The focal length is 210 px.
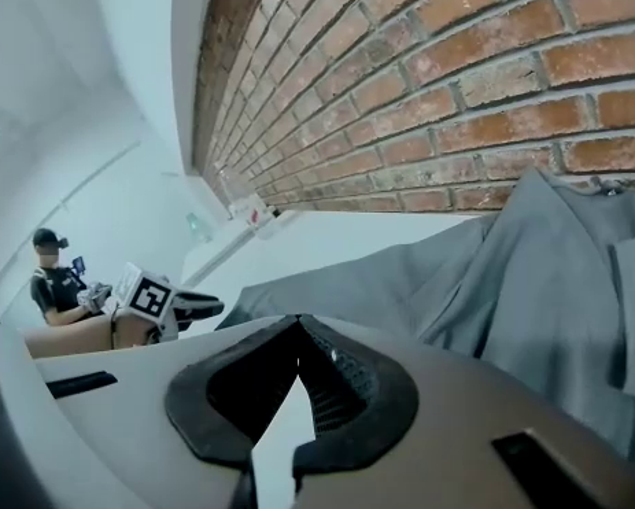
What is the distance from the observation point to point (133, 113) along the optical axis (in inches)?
63.25

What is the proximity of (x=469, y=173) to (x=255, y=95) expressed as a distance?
1.967ft

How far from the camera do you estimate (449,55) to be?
17.8 cm

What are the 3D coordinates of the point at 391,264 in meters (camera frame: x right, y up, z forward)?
(0.107, -0.015, 0.296)

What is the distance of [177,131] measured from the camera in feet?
2.950

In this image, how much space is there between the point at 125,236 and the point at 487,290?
9.321 feet

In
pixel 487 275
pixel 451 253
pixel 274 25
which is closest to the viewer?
pixel 487 275

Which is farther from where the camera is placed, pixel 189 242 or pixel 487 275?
pixel 189 242

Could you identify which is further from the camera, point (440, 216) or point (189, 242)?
point (189, 242)

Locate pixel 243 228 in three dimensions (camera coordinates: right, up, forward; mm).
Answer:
(-374, 126, 999)

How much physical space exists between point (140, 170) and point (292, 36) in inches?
103.36

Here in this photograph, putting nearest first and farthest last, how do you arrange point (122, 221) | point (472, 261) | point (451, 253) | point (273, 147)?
point (472, 261) < point (451, 253) < point (273, 147) < point (122, 221)

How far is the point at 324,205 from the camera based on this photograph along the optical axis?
2.291 feet

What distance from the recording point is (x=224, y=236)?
1.116 metres

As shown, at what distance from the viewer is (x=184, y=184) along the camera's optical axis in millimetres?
2113

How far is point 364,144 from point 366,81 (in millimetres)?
135

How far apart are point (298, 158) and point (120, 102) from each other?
9.804 feet

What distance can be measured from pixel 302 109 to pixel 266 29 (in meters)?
0.212

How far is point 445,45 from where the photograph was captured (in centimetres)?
17.0

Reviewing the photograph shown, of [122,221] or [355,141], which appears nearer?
[355,141]

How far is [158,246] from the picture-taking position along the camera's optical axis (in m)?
2.036

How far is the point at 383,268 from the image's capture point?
300mm

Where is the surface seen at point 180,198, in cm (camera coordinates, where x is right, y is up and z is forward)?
(-165.8, 63.6, 212.2)
